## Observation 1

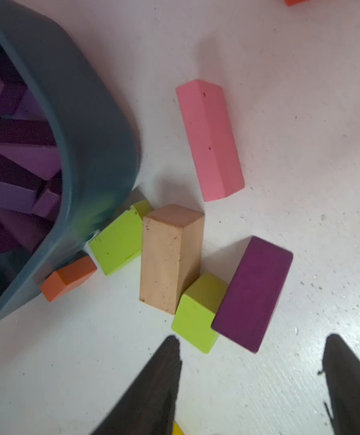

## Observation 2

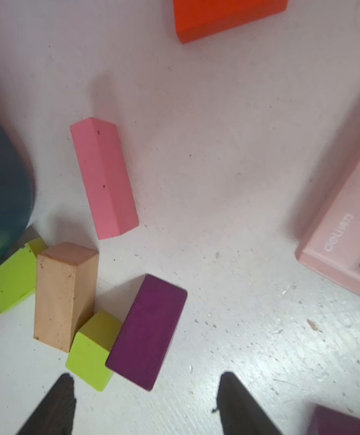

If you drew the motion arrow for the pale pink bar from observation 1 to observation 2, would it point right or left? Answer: Left
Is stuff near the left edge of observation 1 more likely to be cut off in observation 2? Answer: Yes
